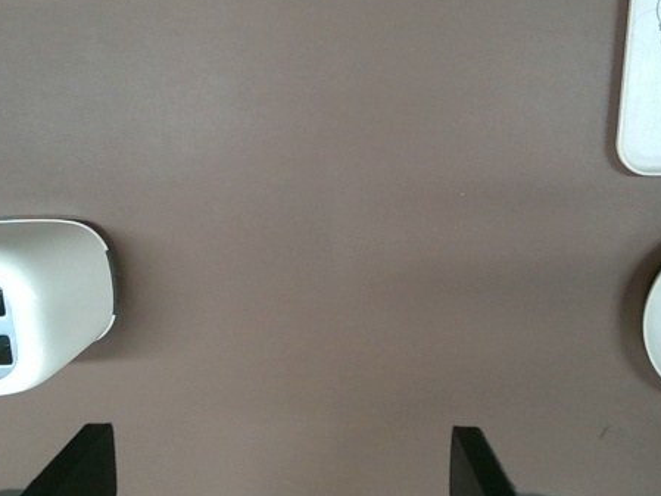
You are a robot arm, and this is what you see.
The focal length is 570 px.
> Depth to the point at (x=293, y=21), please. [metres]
about 0.559 m
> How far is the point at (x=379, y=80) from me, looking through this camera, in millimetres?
about 571 mm
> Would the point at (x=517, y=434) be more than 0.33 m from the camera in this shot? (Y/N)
Y
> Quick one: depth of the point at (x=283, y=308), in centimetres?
about 61.5 cm
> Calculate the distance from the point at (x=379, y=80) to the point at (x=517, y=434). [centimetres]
about 41.8 cm
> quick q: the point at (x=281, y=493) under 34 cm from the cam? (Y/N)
N
